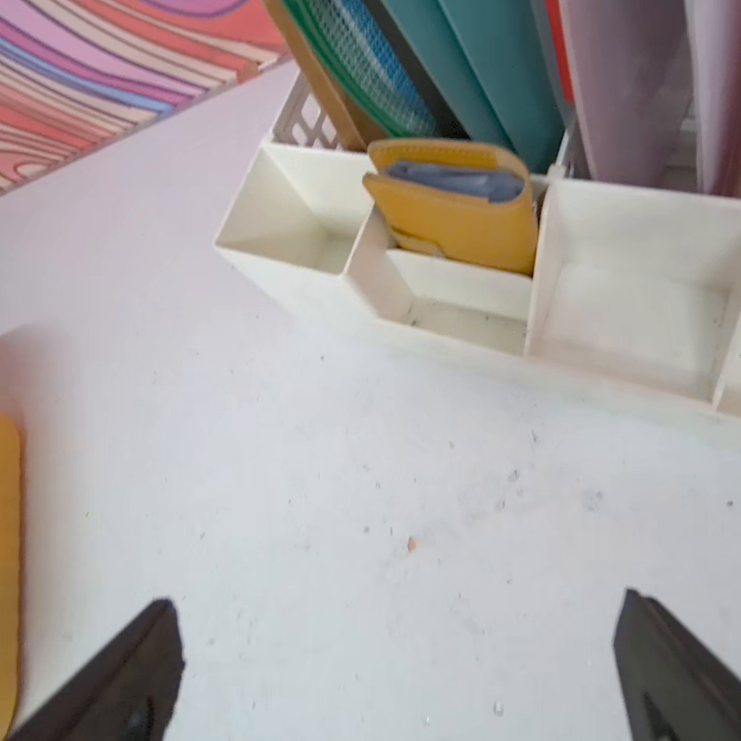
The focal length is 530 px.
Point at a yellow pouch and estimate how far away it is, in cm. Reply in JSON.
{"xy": [453, 203], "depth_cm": 21.4}
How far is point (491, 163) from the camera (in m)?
0.213
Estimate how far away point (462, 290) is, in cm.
27.9
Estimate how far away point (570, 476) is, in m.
0.264
